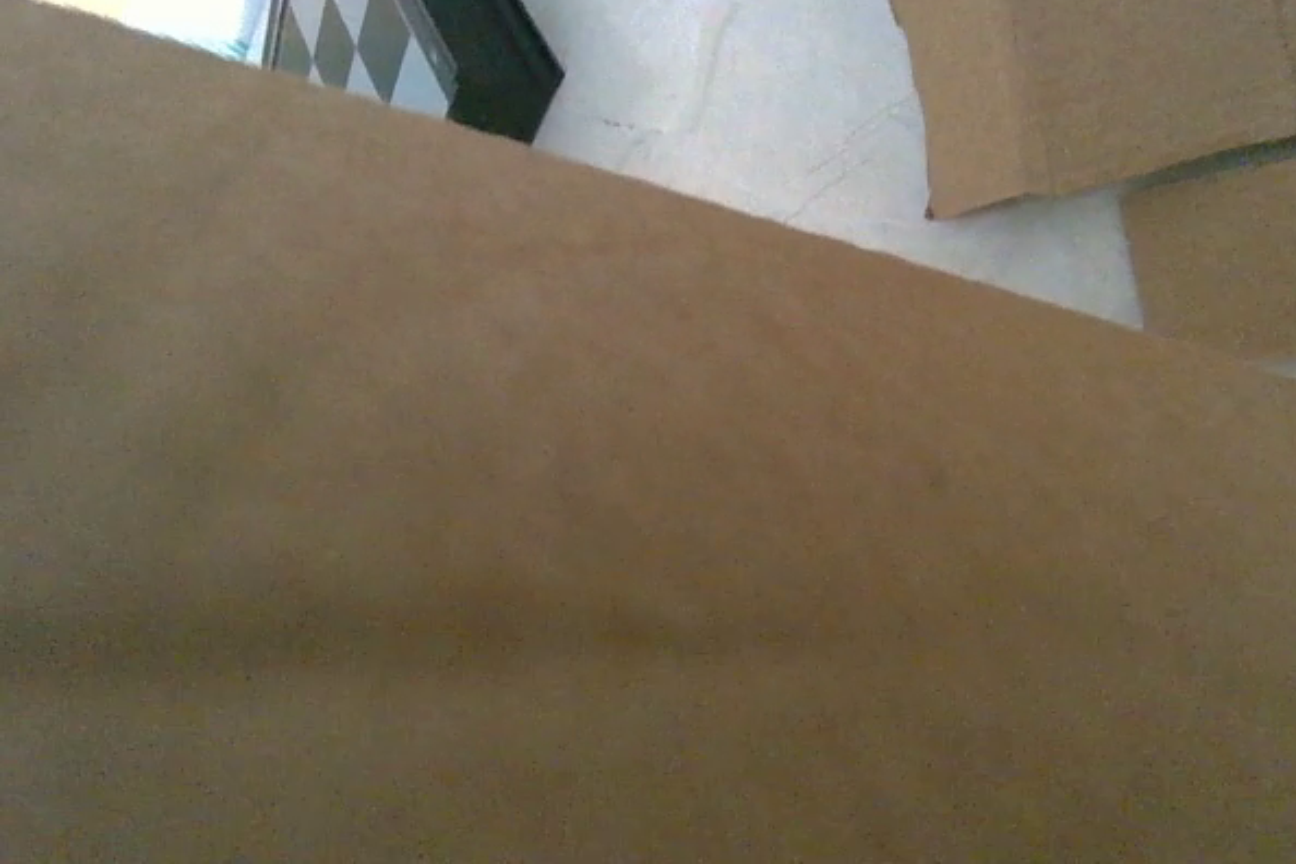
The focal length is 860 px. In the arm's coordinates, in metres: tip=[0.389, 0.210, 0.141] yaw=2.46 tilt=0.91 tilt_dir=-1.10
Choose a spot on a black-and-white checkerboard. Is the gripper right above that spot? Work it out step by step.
Black-and-white checkerboard: at (356, 33)
Where the gripper would land: (1171, 456)
Gap right in the picture ≈ -0.308 m
Gap up in the picture ≈ 0.132 m
Picture right, in the arm's axes = (cos(yaw), sin(yaw)) = (cos(2.46), sin(2.46)) = (-0.777, 0.630)
Picture up, in the arm's axes = (-sin(yaw), cos(yaw)) = (-0.630, -0.777)
Move = gap right × picture right + gap up × picture up = -0.308 × (-0.777, 0.630) + 0.132 × (-0.630, -0.777) = (0.156, -0.297) m
Goal = tip + move = (0.389, 0.210) + (0.156, -0.297) = (0.545, -0.087) m
Length of the move = √(0.156² + (-0.297)²) = 0.335 m
Lined up (within 0.02 m)? 0.335 ≥ 0.02, so no
